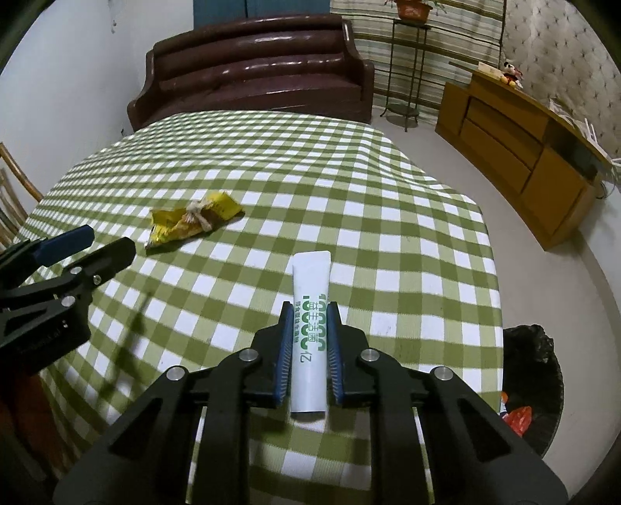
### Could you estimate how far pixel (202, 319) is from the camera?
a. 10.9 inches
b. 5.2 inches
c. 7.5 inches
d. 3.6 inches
b.

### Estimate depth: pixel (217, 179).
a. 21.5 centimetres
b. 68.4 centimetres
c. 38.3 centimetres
a.

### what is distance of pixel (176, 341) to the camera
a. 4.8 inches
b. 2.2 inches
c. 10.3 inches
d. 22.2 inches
a.

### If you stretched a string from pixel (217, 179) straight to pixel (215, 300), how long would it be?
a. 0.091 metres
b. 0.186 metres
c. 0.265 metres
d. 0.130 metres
d.

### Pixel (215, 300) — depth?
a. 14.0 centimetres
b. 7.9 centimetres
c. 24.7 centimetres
a.

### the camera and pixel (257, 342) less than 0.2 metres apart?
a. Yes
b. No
a.

